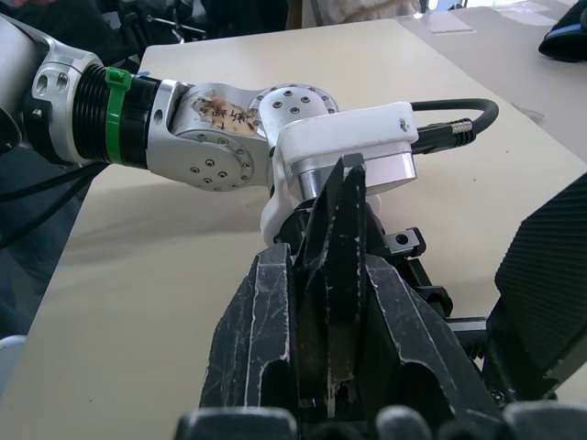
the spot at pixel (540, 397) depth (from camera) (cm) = 8.4
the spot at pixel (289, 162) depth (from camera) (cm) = 12.5
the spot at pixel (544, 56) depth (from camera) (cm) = 43.5
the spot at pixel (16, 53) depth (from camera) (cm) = 18.4
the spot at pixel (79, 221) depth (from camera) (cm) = 27.1
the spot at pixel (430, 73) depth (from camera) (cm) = 41.7
